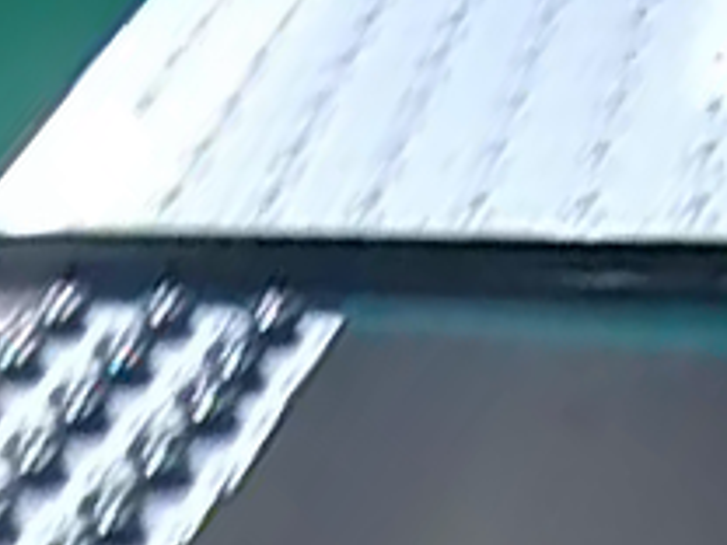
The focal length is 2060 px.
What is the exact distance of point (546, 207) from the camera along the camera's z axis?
2.640ft

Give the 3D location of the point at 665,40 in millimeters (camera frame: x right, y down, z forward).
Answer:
(139, -107, 942)

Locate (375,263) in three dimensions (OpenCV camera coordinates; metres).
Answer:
(0.005, -0.003, 0.811)

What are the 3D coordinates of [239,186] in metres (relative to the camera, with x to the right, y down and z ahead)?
(-0.051, -0.036, 0.853)

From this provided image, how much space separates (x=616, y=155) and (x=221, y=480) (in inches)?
9.12

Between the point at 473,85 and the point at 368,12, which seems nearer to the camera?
the point at 473,85

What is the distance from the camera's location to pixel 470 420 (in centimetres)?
66.3

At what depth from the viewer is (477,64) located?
920 millimetres

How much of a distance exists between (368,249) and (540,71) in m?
0.150

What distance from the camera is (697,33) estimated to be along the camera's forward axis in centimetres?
94.1

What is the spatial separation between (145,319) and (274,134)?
0.475ft

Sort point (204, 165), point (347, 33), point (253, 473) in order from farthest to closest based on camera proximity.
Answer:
point (347, 33) > point (204, 165) > point (253, 473)

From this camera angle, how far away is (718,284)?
0.772 m

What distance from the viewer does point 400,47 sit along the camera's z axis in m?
0.940

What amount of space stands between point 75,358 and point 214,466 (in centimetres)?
8.8

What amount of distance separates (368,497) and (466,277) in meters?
0.157

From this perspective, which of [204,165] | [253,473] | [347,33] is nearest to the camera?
[253,473]

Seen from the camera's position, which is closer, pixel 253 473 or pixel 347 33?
pixel 253 473

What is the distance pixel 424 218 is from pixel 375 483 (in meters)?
0.175

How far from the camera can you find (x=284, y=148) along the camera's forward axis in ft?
2.877

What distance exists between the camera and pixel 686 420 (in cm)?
65.6

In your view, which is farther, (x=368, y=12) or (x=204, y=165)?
(x=368, y=12)

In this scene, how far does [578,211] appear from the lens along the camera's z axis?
79.8 centimetres
